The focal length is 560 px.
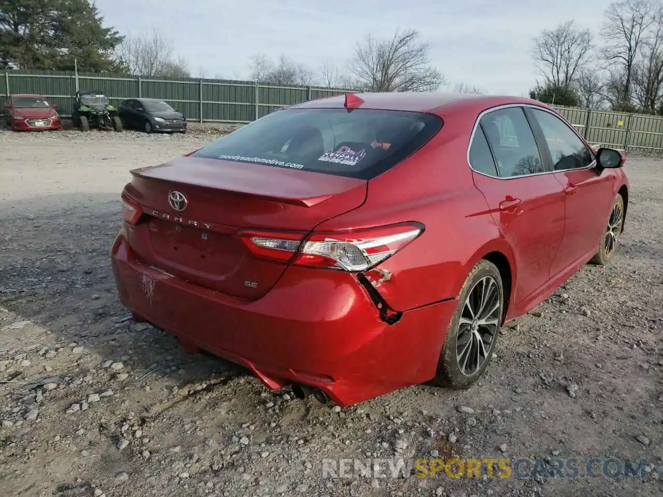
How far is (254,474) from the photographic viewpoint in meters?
2.39

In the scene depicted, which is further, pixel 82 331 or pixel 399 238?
pixel 82 331

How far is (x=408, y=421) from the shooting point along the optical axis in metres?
2.79

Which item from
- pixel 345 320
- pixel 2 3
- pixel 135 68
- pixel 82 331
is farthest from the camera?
pixel 135 68

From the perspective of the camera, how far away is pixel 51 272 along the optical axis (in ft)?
15.4

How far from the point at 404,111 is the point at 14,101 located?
22.7 m

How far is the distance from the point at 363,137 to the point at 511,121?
1194 millimetres

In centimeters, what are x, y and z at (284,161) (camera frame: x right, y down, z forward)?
(-24, -44, 285)

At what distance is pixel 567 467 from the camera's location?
2484 millimetres

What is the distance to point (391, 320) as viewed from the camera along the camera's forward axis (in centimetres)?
238

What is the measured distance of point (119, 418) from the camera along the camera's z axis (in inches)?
108

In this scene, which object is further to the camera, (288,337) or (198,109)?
(198,109)

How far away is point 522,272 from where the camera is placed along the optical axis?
3.35m

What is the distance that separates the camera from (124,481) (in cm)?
231

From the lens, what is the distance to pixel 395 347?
2443mm

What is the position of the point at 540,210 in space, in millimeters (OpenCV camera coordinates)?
(1284, -234, 3438)

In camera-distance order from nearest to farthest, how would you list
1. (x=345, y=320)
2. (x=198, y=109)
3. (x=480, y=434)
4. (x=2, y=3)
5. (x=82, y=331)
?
1. (x=345, y=320)
2. (x=480, y=434)
3. (x=82, y=331)
4. (x=198, y=109)
5. (x=2, y=3)

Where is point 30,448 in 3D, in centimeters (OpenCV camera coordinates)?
(-134, 89, 250)

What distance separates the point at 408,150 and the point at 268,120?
48.2 inches

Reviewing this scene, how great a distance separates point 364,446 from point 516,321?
75.6 inches

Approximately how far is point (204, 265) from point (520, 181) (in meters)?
1.93

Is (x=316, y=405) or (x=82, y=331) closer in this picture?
(x=316, y=405)

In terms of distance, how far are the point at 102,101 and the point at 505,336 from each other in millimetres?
23378
